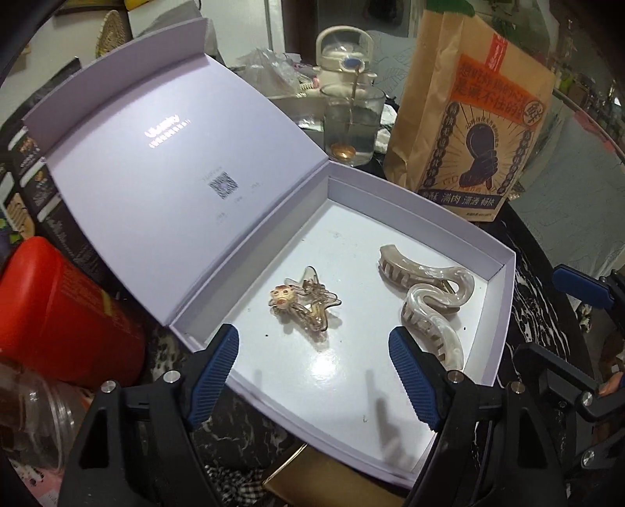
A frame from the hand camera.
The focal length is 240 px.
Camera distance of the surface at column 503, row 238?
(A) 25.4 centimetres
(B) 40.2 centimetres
(A) 25.4 centimetres

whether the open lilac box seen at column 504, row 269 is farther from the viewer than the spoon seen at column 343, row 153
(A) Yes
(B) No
(B) No

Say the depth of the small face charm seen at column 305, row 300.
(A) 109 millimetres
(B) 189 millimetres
(B) 189 millimetres

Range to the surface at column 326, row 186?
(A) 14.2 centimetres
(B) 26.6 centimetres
(B) 26.6 centimetres

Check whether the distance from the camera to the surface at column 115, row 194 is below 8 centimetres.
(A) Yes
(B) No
(B) No

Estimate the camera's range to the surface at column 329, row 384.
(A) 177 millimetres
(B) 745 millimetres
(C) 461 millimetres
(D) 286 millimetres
(A) 177 millimetres

